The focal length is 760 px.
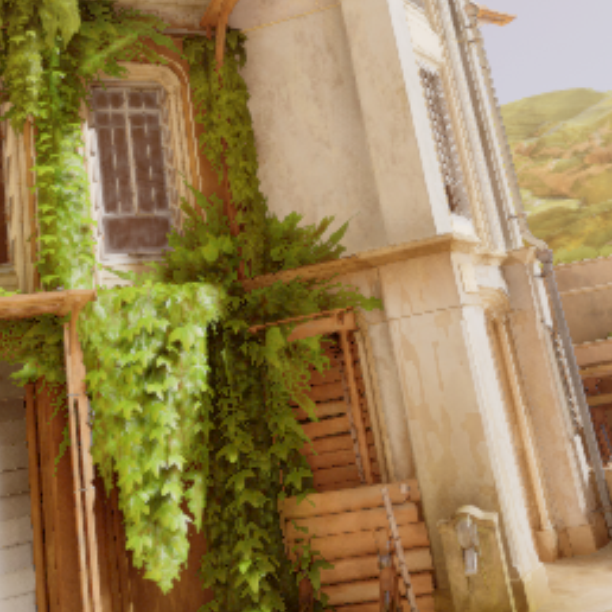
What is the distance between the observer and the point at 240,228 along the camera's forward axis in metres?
11.0

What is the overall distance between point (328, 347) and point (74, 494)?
3.58 metres

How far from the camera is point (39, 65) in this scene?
1014 centimetres

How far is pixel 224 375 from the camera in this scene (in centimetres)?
1039

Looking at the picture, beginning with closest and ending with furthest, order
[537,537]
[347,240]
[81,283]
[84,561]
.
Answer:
[84,561] < [81,283] < [347,240] < [537,537]

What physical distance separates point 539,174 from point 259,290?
18173mm

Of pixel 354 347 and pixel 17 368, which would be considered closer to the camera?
pixel 17 368

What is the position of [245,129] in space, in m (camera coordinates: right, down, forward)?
(-0.88, -2.66, 10.94)

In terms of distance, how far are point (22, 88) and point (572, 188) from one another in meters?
19.7

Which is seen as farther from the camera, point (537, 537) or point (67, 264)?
point (537, 537)

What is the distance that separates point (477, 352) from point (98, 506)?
5008mm

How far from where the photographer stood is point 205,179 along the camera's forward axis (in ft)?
36.0

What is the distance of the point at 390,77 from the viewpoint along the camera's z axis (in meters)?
10.4

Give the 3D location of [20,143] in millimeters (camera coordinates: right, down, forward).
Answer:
(-3824, -2249, 10163)

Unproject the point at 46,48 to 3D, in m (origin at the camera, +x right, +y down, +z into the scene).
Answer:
(-3.59, -3.62, 10.27)

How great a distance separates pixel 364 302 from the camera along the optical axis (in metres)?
10.2

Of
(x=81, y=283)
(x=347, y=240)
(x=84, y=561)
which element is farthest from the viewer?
(x=347, y=240)

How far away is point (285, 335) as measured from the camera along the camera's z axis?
412 inches

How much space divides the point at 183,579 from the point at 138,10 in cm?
781

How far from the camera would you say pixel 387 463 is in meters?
10.1

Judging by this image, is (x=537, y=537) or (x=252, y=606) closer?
(x=252, y=606)

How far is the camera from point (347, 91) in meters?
10.7

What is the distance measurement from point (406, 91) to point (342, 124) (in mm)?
1048
